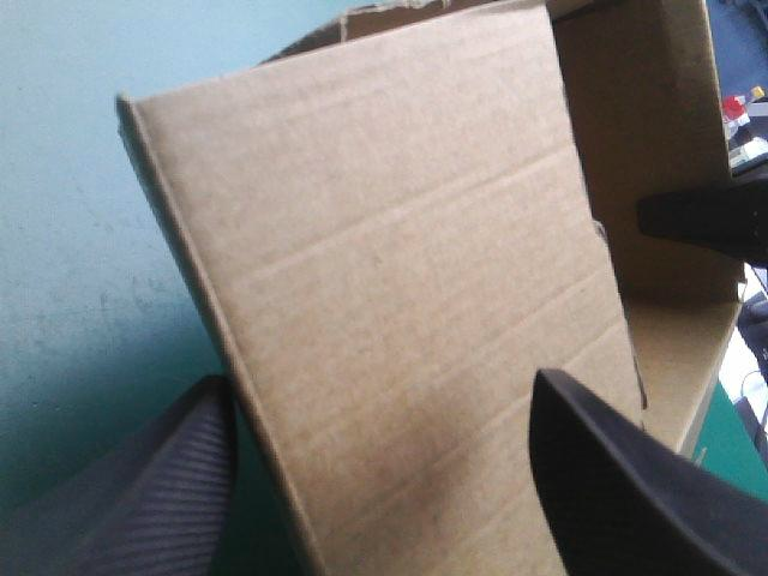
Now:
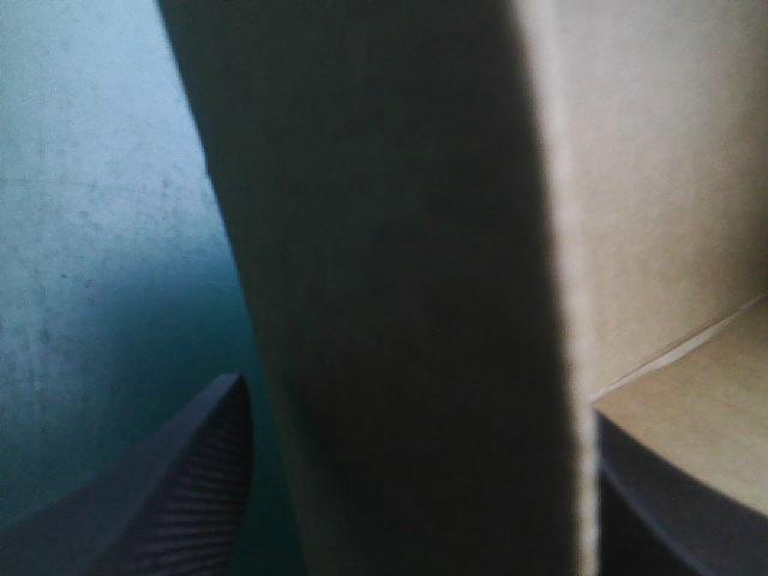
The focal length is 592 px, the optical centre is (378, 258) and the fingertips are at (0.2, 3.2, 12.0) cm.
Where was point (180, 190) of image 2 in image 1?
[117, 301]
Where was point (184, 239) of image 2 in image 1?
[130, 345]
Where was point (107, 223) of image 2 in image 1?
[61, 347]
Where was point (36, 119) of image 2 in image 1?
out of view
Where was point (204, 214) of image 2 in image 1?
[142, 318]
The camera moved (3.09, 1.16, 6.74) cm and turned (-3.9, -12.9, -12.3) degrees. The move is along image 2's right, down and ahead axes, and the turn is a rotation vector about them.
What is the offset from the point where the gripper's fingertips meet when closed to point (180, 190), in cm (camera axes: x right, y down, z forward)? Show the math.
In image 1: (117, 301)
Lens distortion: small
With the camera's turn undone = (117, 301) rotated by (3.9, 12.9, 12.3) degrees = (264, 220)
Parallax in x = 264 − 180 = 84 px
Pixels from centre = 264 − 378 = -114 px
Depth = (focal length × move right − pixels from centre × move ahead) ÷ parallax = (592 × 3.09 − (-114) × 6.74) ÷ 84 = (1829.28 − (-768.36)) ÷ 84 = 2597.64 ÷ 84 = 30.9 cm
Right of the camera = (x − centre x) × depth ÷ focal length = (180 − 378) × 30.9 ÷ 592 = -10.3 cm
Down from the camera = (y − centre y) × depth ÷ focal length = (190 − 258) × 30.9 ÷ 592 = -3.5 cm
Offset = (right, down, depth) − fingertips = (-10.3, -3.5, 30.9) − (0.2, 3.2, 12.0) = (-10.5, -6.7, 18.9) cm
Between the fingers? no
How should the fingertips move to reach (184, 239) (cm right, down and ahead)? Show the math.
In image 1: (130, 345)
Lens distortion: small
With the camera's turn undone = (130, 345) rotated by (3.9, 12.9, 12.3) degrees = (268, 263)
Parallax in x = 268 − 184 = 84 px
Pixels from centre = 268 − 378 = -110 px
Depth = (focal length × move right − pixels from centre × move ahead) ÷ parallax = (592 × 3.09 − (-110) × 6.74) ÷ 84 = (1829.28 − (-741.4)) ÷ 84 = 2570.68 ÷ 84 = 30.6 cm
Right of the camera = (x − centre x) × depth ÷ focal length = (184 − 378) × 30.6 ÷ 592 = -10.0 cm
Down from the camera = (y − centre y) × depth ÷ focal length = (239 − 258) × 30.6 ÷ 592 = -1.0 cm
Offset = (right, down, depth) − fingertips = (-10.0, -1.0, 30.6) − (0.2, 3.2, 12.0) = (-10.2, -4.2, 18.6) cm
Between the fingers? no
